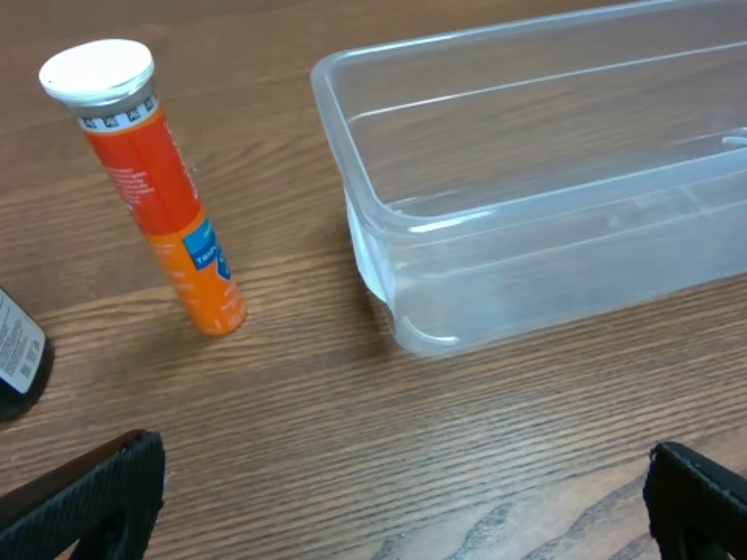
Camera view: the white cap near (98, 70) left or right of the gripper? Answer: left
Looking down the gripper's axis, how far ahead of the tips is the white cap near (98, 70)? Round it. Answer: 0.10 meters
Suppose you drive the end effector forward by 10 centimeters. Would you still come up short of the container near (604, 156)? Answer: yes
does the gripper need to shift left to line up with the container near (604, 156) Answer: no
